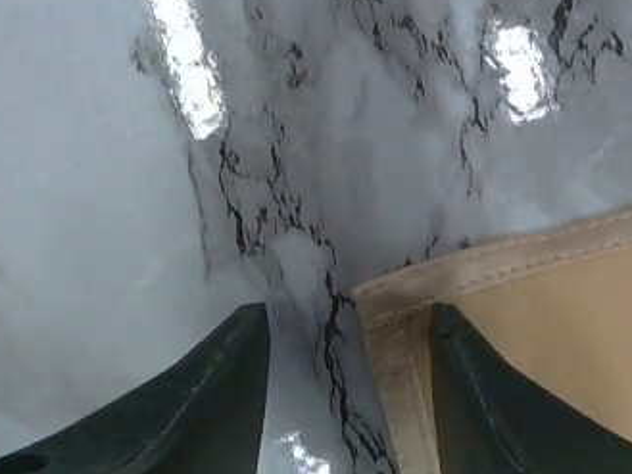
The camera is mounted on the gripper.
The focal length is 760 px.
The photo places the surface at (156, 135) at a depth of 150 mm.
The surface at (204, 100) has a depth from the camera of 148 mm.
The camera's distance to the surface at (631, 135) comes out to 140 mm.
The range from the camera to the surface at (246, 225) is 152 mm.
